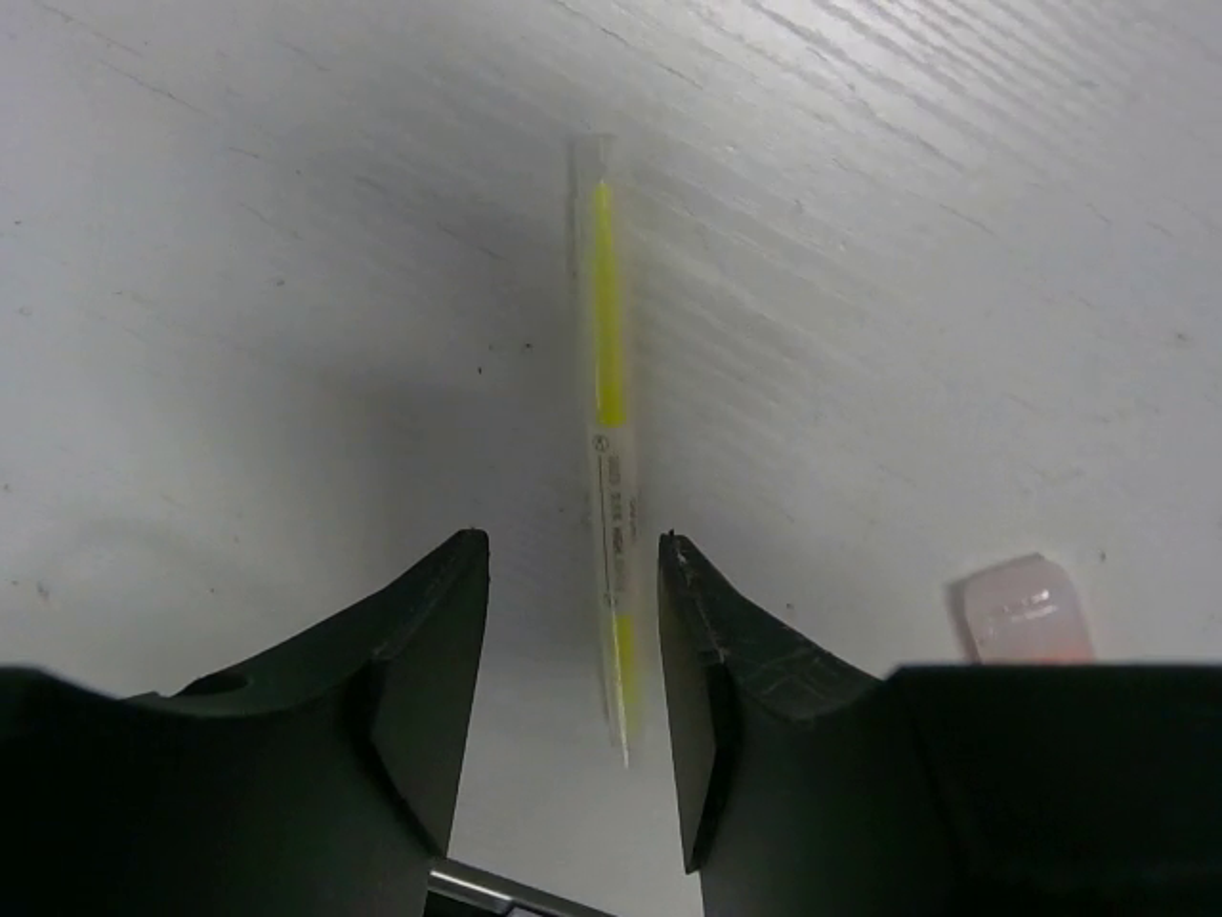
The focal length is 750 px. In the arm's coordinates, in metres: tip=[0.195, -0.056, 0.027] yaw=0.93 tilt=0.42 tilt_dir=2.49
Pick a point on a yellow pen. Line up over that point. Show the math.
Yellow pen: pixel (596, 253)
Going straight down, the gripper lands at: (573, 499)
Gap right in the image ≈ 0.006 m
Gap up in the image ≈ 0.054 m
Image right, in the arm's axes = (cos(yaw), sin(yaw)) = (cos(0.93), sin(0.93)) = (0.598, 0.802)
Image up, in the arm's axes = (-sin(yaw), cos(yaw)) = (-0.802, 0.598)
Move = gap right × image right + gap up × image up = 0.006 × (0.598, 0.802) + 0.054 × (-0.802, 0.598) = (-0.040, 0.037) m
Goal = tip + move = (0.195, -0.056) + (-0.040, 0.037) = (0.155, -0.019) m
Length of the move = √((-0.040)² + 0.037²) = 0.054 m
Lined up before the move (within 0.02 m)? 0.054 ≥ 0.02, so no
